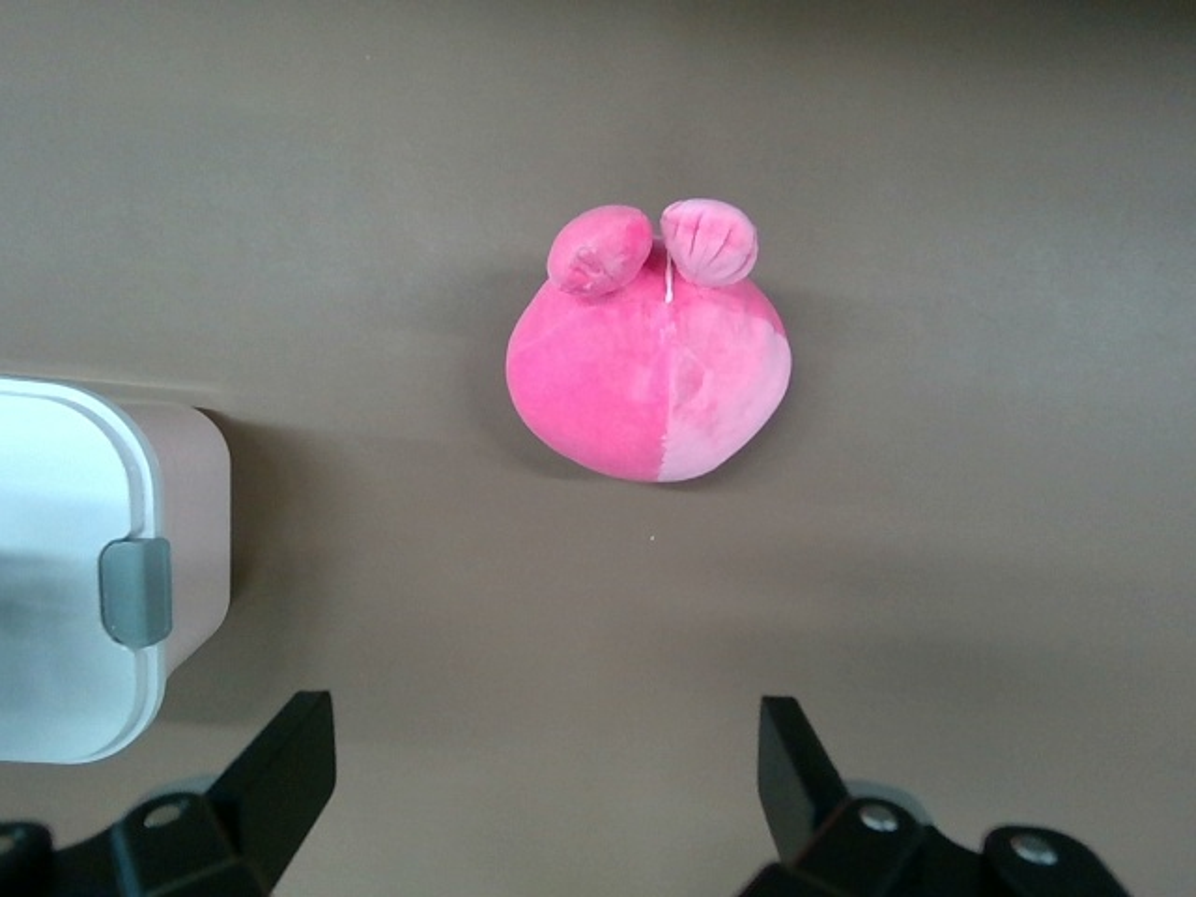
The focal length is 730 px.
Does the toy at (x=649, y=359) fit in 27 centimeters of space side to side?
Yes
